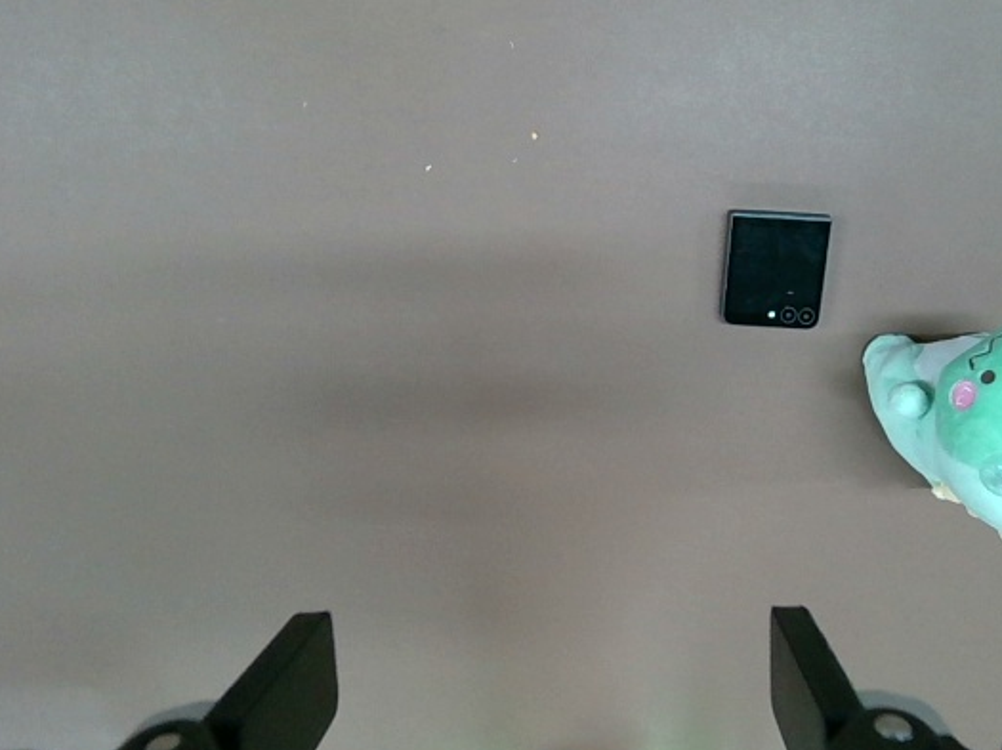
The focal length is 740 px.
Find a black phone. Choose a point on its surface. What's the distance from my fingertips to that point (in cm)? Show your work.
Where the fingertips would meet: pixel (553, 623), depth ~ 16.4 cm
Black phone: pixel (777, 247), depth ~ 53.0 cm
Ahead = object depth - fingertip depth = 53.0 - 16.4 = 36.6 cm
Right of the fingertips ~ 13.7 cm
Down from the fingertips ~ -13.7 cm
Total distance = sqrt(ahead**2 + right**2 + down**2) = sqrt(36.6**2 + 13.7**2 + (-13.7)**2) = 41.4 cm
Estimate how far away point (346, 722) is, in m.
0.666
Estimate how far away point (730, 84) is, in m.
0.511
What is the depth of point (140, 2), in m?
0.514
